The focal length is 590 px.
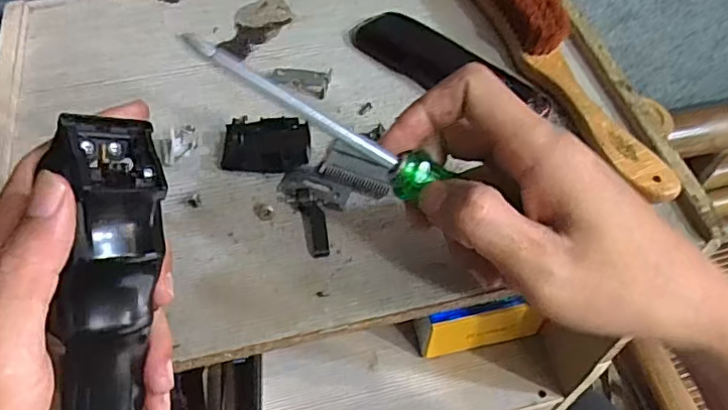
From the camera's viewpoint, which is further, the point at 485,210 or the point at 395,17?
the point at 395,17

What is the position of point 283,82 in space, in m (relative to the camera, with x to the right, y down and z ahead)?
(-0.052, -0.080, 0.384)

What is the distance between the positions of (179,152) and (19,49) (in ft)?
0.51

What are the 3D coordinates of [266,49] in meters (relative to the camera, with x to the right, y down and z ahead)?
(-0.067, -0.108, 0.410)

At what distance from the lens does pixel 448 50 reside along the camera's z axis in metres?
0.40

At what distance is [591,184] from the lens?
220mm

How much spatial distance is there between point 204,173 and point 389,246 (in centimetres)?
12.1

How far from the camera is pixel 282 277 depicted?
31.2cm

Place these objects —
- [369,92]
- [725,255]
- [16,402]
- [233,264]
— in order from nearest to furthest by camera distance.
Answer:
[16,402], [233,264], [369,92], [725,255]

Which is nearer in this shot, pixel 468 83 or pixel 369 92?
pixel 468 83

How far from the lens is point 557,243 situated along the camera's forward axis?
0.22 meters

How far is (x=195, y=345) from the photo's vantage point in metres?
0.29

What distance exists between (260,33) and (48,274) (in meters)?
0.26

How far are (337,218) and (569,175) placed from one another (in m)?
0.14

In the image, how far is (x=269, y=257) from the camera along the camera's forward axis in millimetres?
319

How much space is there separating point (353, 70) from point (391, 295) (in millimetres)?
168

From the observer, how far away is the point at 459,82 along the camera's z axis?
9.45 inches

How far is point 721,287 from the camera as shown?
0.23 meters

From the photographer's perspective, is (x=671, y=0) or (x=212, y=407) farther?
(x=671, y=0)

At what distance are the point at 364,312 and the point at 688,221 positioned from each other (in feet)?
0.62

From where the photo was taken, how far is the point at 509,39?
0.40 meters

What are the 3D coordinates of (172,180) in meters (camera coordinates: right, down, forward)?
(-0.113, -0.014, 0.348)

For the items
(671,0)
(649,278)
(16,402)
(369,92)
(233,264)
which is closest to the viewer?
(16,402)
